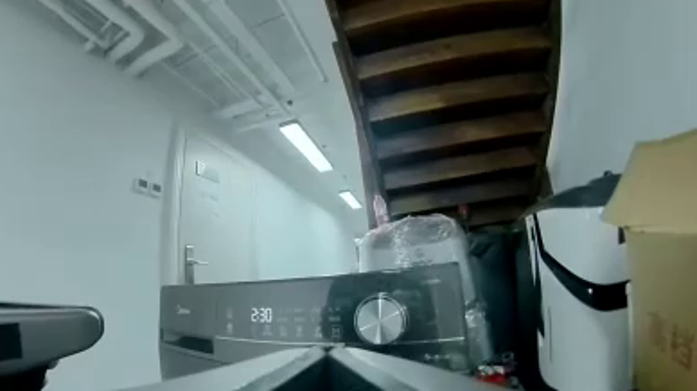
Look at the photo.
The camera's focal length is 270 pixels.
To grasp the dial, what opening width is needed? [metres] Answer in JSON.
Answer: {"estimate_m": 0.060}
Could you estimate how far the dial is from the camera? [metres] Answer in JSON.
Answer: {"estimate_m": 0.310}
